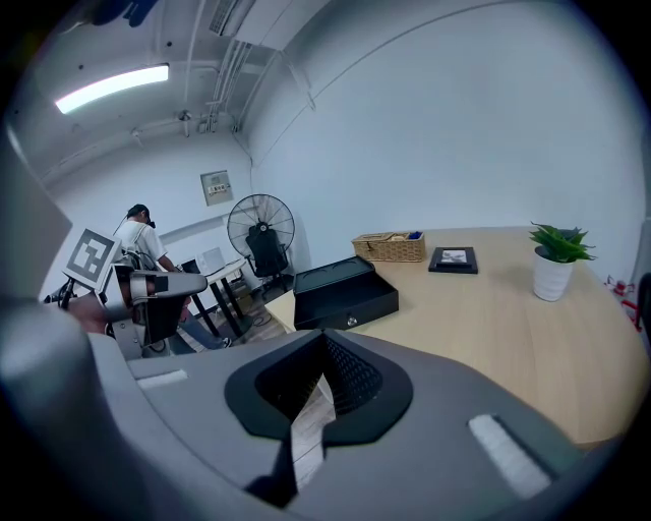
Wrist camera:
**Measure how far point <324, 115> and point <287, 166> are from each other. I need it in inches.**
approx 31.1 in

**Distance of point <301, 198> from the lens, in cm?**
It's 172.7 cm away.

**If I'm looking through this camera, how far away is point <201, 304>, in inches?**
Maybe 55.8 in.

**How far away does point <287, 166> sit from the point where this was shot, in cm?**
Looks like 168.4 cm.

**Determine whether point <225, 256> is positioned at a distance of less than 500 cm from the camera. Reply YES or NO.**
YES

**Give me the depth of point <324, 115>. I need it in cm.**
About 106.1 cm from the camera.

